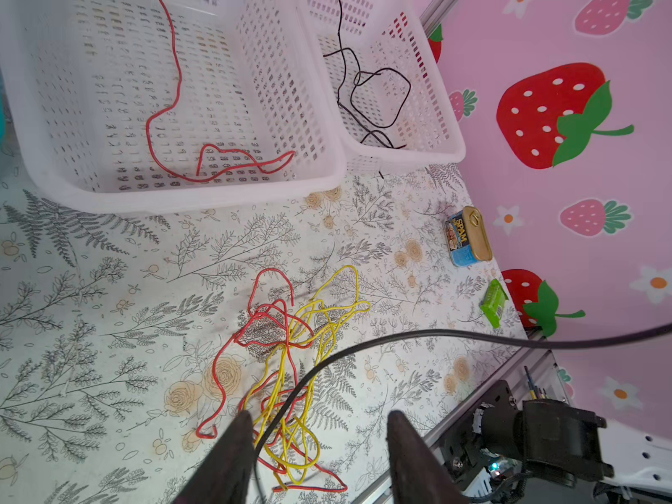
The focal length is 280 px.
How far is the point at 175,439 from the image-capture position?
0.818ft

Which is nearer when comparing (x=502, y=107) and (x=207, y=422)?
(x=207, y=422)

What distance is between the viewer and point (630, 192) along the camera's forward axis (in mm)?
513

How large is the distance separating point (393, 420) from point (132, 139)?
36.3cm

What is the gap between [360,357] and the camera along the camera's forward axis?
0.383m

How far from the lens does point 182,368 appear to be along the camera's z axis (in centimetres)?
26.9

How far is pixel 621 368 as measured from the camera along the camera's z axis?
22.06 inches

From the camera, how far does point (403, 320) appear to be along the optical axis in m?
0.445

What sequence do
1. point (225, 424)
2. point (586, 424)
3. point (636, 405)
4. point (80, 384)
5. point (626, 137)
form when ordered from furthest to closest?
point (636, 405) > point (626, 137) > point (586, 424) > point (225, 424) > point (80, 384)

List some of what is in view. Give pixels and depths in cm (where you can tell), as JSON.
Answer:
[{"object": "black cable", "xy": [404, 85]}, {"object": "green packet", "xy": [494, 301], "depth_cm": 56.5}, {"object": "Spam can", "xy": [469, 237], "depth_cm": 52.6}, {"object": "red cable", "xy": [180, 82]}]

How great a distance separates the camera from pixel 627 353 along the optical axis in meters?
0.550

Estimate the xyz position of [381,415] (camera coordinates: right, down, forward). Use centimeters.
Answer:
(5.9, 20.5, 37.3)

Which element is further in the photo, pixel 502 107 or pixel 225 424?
pixel 502 107

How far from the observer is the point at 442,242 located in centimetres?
55.6

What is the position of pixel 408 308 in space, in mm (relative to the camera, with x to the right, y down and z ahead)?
(114, 87, 456)

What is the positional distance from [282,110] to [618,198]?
23.30 inches

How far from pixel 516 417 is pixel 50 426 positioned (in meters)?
0.538

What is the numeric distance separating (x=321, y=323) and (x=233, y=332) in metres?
0.113
